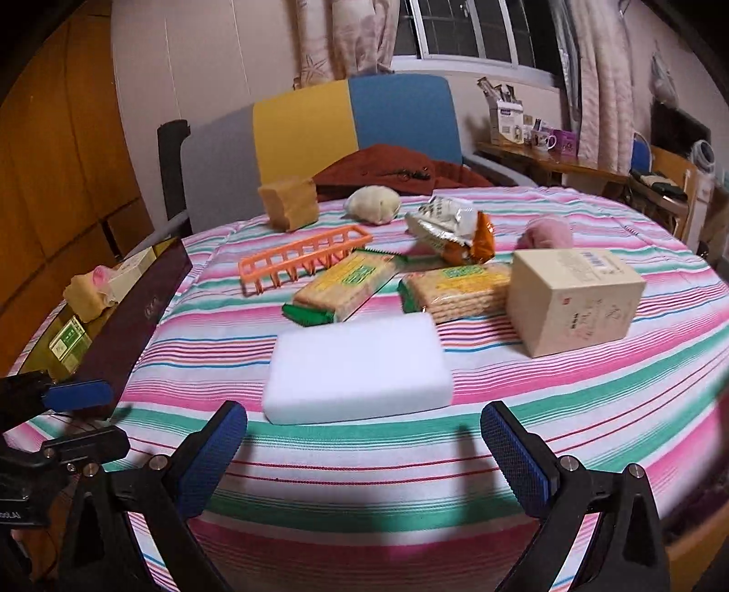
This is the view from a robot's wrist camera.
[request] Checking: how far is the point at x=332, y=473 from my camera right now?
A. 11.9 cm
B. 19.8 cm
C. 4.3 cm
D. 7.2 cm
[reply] A.
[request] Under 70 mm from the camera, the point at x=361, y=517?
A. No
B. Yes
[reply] A.
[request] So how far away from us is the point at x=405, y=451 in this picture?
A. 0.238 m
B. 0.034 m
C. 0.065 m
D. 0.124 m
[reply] D.
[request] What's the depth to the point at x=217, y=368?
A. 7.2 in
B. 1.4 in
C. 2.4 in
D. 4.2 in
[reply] A.
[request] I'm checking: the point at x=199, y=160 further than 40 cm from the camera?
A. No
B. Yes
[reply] B.
